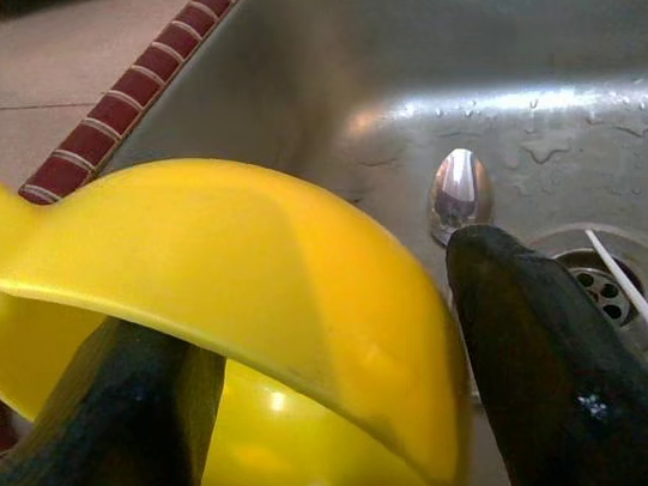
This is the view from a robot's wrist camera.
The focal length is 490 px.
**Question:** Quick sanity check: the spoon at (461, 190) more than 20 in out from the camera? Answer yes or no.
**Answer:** no

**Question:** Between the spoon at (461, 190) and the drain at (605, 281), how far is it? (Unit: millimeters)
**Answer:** 91 mm

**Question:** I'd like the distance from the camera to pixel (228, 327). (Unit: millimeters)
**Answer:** 60 mm

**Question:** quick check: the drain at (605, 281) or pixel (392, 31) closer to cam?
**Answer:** the drain at (605, 281)

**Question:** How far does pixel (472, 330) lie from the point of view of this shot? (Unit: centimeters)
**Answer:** 8.4 cm

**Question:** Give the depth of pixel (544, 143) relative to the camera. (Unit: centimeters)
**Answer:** 31.5 cm

